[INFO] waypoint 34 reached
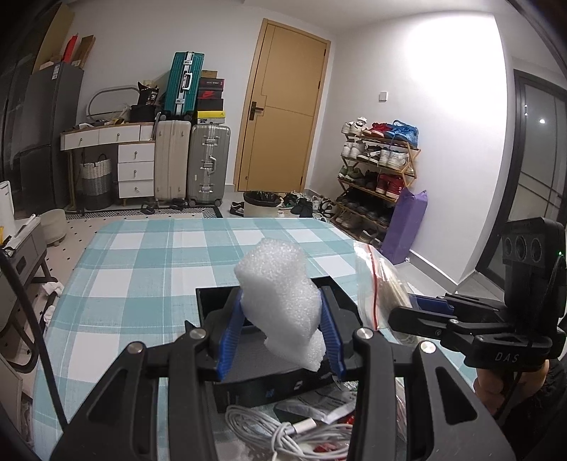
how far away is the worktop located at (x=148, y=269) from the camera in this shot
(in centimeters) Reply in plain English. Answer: In this image, the depth of the worktop located at (x=148, y=269) is roughly 33.3 centimetres.
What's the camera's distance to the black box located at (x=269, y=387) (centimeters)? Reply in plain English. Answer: The camera is separated from the black box located at (x=269, y=387) by 15.0 centimetres.
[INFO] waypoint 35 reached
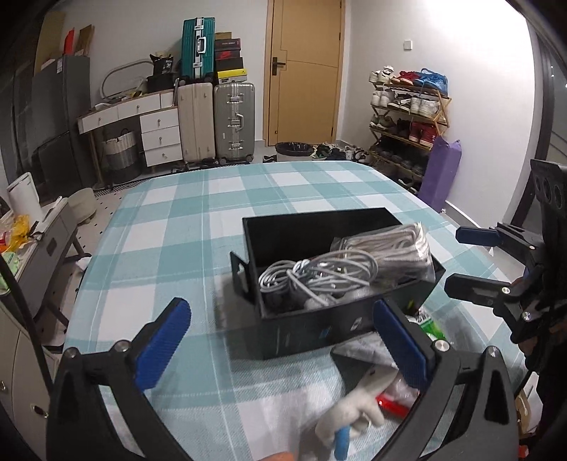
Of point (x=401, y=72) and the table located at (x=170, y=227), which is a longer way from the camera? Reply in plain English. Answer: Depth comparison of point (x=401, y=72) and the table located at (x=170, y=227): the farther is point (x=401, y=72).
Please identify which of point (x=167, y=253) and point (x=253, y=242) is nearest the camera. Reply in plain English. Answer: Between point (x=167, y=253) and point (x=253, y=242), the one more in the foreground is point (x=253, y=242).
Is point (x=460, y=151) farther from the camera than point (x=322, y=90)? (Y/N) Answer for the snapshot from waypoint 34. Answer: N
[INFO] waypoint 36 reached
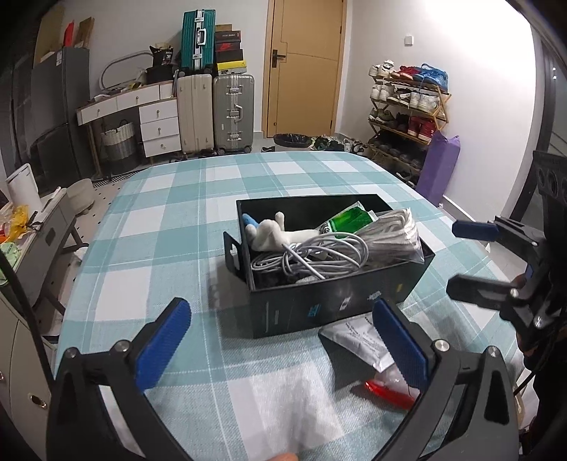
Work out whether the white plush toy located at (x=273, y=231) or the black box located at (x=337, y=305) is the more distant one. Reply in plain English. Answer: For the white plush toy located at (x=273, y=231) versus the black box located at (x=337, y=305), the deeper object is the white plush toy.
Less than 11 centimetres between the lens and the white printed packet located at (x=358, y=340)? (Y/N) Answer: N
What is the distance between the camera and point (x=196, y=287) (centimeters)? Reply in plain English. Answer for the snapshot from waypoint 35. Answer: The depth of point (x=196, y=287) is 23.1 centimetres.
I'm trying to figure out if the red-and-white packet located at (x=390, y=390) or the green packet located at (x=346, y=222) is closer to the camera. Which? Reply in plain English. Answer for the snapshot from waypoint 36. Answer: Of the red-and-white packet located at (x=390, y=390) and the green packet located at (x=346, y=222), the shallower in depth is the red-and-white packet.
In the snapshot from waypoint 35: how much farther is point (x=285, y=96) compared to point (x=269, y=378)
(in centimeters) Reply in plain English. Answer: The extra depth of point (x=285, y=96) over point (x=269, y=378) is 189.4 centimetres.
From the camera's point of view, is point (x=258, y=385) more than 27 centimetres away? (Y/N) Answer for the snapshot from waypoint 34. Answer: N
